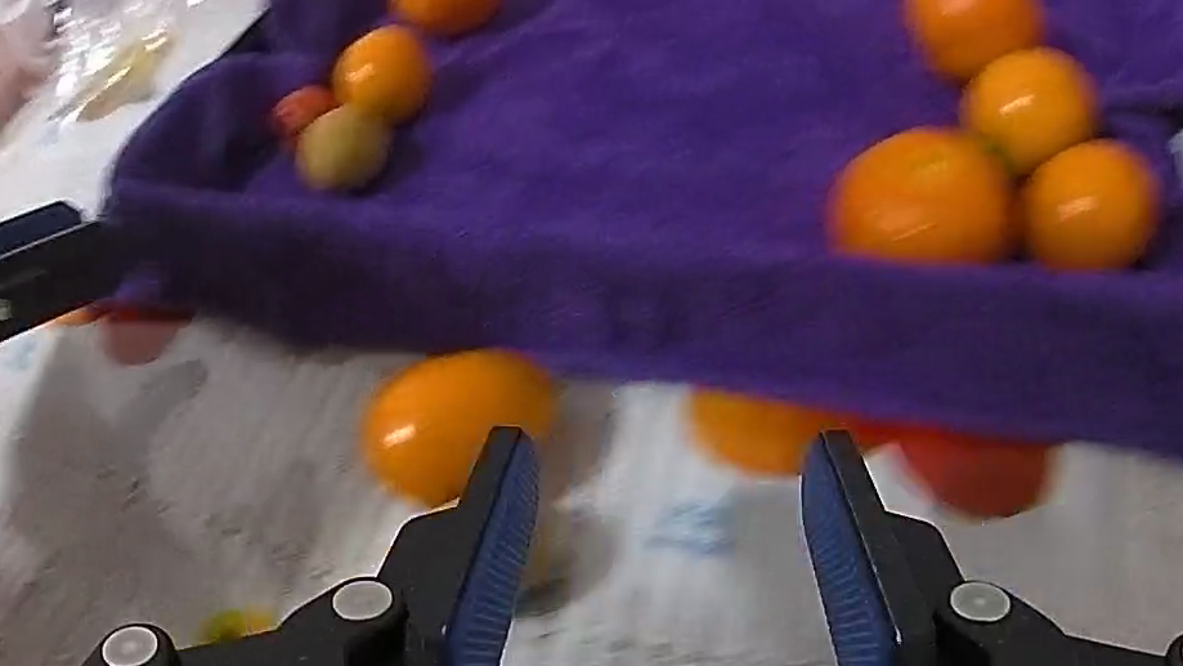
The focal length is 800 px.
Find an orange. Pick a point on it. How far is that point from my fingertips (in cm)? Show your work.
Where the fingertips would meet: at (674, 468), depth ~ 12.9 cm
Orange: at (921, 193), depth ~ 16.4 cm
Forward = object depth - fingertip depth = 16.4 - 12.9 = 3.5 cm
Right of the fingertips ~ 5.3 cm
Down from the fingertips ~ -4.8 cm
Distance = sqrt(forward**2 + right**2 + down**2) = sqrt(3.5**2 + 5.3**2 + (-4.8)**2) = 8.0 cm
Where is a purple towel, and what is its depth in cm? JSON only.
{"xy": [605, 188], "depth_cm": 21.9}
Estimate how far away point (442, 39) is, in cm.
28.5
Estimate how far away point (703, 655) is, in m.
0.14
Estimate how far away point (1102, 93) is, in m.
0.20
